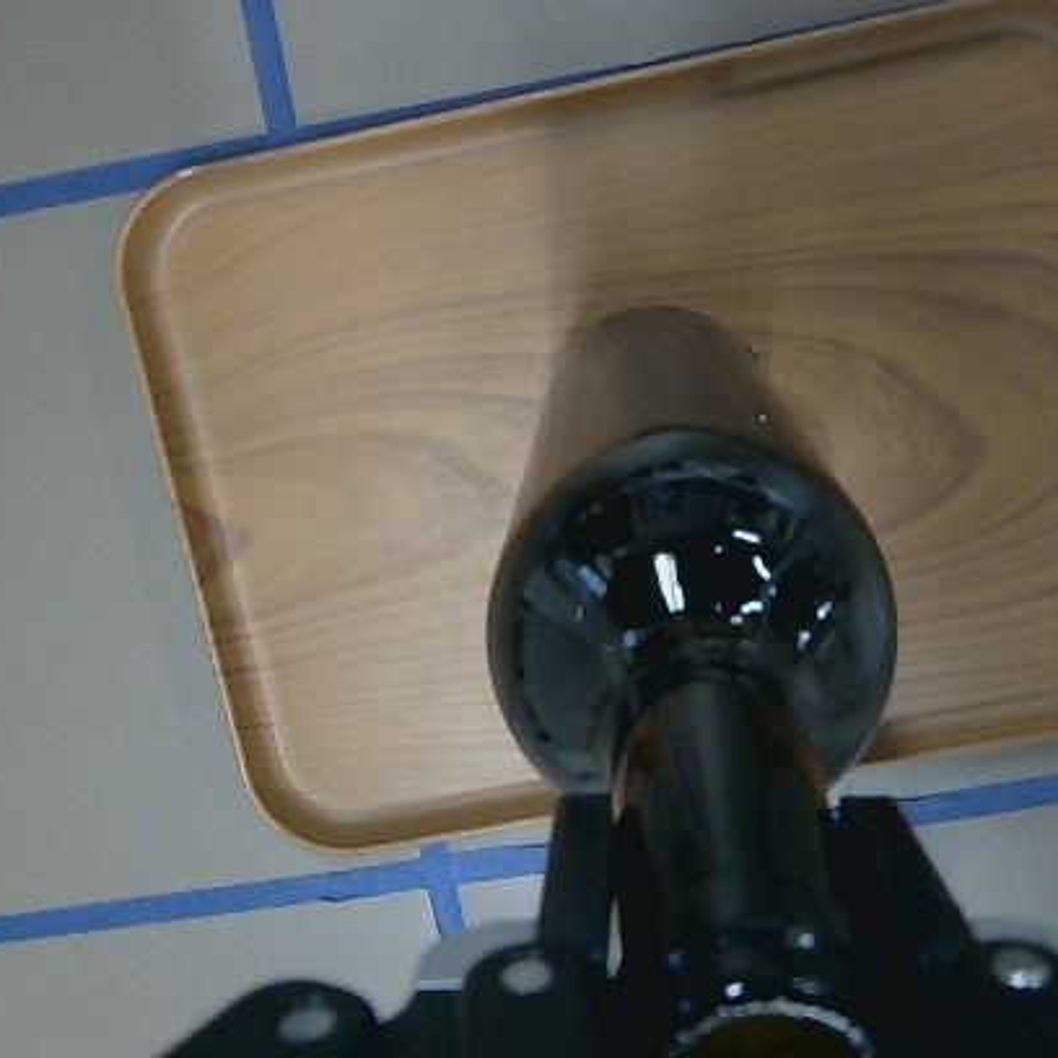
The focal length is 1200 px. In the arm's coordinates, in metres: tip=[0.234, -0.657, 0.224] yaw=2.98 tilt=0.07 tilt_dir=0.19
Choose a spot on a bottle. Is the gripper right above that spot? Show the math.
Bottle: pixel (696, 621)
Going straight down, the gripper lands at: (721, 529)
Error right in the picture ≈ -0.005 m
Error up in the picture ≈ 0.028 m, after correcting for the viewing angle (in raw pixels, the point is below the landing spot)
Picture right, in the arm's axes = (cos(yaw), sin(yaw)) = (cos(2.98), sin(2.98)) = (-0.987, 0.161)
Picture up, in the arm's axes = (-sin(yaw), cos(yaw)) = (-0.161, -0.987)
Move = error right · picture right + error up · picture up = -0.005 · (-0.987, 0.161) + 0.028 · (-0.161, -0.987) = (0.000, -0.028) m
New position = tip + move = (0.234, -0.657) + (0.000, -0.028) = (0.234, -0.685) m
Distance to move = √(0.000² + (-0.028)²) = 0.028 m
Lined up (within 0.02 m)? 0.028 ≥ 0.02, so no
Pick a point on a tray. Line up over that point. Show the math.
Tray: pixel (372, 333)
Going straight down, the gripper lands at: (721, 529)
Error right in the picture ≈ -0.109 m
Error up in the picture ≈ 0.063 m
Picture right, in the arm's axes = (cos(yaw), sin(yaw)) = (cos(2.98), sin(2.98)) = (-0.987, 0.161)
Picture up, in the arm's axes = (-sin(yaw), cos(yaw)) = (-0.161, -0.987)
Move = error right · picture right + error up · picture up = -0.109 · (-0.987, 0.161) + 0.063 · (-0.161, -0.987) = (0.097, -0.080) m
New position = tip + move = (0.234, -0.657) + (0.097, -0.080) = (0.331, -0.737) m
Distance to move = √(0.097² + (-0.080)²) = 0.126 m
Lined up already (within 0.02 m)? 0.126 ≥ 0.02, so no
